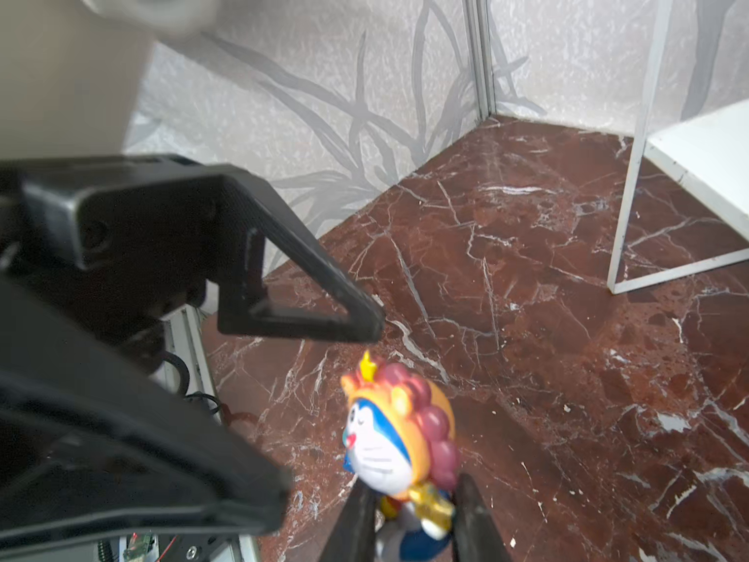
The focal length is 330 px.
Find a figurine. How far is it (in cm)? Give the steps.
Location: (403, 457)
Edge pixels: (345, 466), (457, 452)
Span in pixels = sqrt((457 - 345)^2 + (466 - 452)^2) = 113 px
True span: about 2.8 cm
Depth = focal length * true span / span in pixels = 330 * 2.8 / 113 = 8.2 cm
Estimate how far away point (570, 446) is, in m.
0.284
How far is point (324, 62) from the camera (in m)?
0.560
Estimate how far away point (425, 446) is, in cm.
7.8
